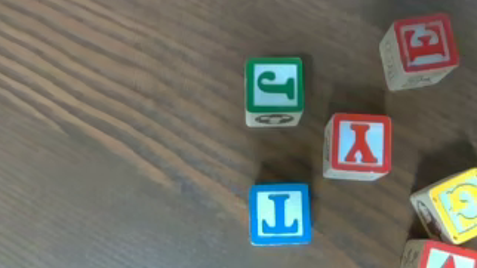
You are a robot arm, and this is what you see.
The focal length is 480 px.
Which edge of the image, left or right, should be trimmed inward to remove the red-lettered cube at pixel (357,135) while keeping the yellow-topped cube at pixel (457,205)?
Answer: Left.
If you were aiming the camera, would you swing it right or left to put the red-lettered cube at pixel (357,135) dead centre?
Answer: Right.
